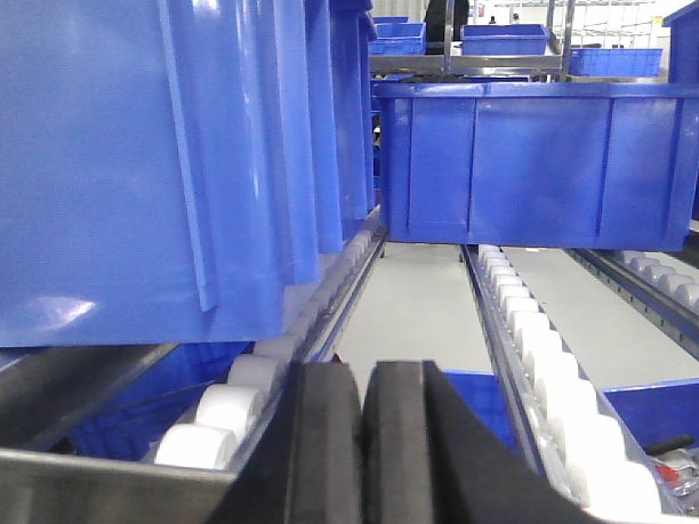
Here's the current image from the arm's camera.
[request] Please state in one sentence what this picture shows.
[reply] The picture shows blue plastic containers on a rack fitted with rows of white rollers, with dark gripper fingers visible at the bottom edge.
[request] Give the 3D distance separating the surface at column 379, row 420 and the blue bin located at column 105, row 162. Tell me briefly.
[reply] About 17.9cm, straight-line.
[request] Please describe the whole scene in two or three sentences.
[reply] A large blue container stands close to the camera on the left, and another blue container sits farther back on the right, with an open lane between them. Metal tracks lined with white rollers run away from the camera, and more blue containers are visible on a higher level in the background. Two dark gripper fingers extend into view from the bottom of the image.
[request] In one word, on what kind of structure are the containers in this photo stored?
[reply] Rack
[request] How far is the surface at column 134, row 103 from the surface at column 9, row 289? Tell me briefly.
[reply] About 9.7cm.
